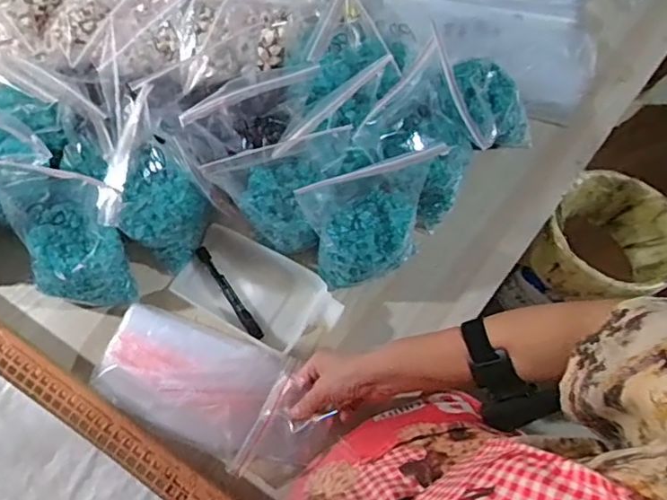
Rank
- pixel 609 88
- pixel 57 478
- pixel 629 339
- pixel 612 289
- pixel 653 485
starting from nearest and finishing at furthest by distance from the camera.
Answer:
1. pixel 653 485
2. pixel 629 339
3. pixel 57 478
4. pixel 612 289
5. pixel 609 88

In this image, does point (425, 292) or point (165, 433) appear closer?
point (165, 433)

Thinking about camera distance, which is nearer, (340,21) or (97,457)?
(97,457)

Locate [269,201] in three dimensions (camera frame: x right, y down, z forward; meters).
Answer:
(-0.073, -0.055, 0.640)

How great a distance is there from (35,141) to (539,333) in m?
0.547

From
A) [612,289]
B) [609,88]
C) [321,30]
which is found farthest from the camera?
[609,88]

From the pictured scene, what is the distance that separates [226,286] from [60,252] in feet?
0.627

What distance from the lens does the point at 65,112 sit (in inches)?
24.64

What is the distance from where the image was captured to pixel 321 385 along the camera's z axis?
571mm

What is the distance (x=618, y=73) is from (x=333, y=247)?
0.479m

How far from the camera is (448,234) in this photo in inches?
28.24

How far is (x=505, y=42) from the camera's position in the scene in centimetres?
79.3

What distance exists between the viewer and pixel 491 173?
733mm

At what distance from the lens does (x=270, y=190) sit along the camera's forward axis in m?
0.639

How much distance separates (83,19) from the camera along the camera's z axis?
2.382 ft

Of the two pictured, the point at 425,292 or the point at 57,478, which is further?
the point at 425,292

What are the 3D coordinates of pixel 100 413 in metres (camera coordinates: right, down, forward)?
(-0.248, 0.173, 0.578)

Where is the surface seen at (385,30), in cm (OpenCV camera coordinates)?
(5.9, -25.6, 68.0)

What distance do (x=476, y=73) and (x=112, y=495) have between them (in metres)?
0.605

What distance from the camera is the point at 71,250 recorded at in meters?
0.616

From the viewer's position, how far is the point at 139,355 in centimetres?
61.2

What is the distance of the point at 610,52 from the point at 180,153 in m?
0.594

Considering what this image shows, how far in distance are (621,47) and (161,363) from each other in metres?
0.730
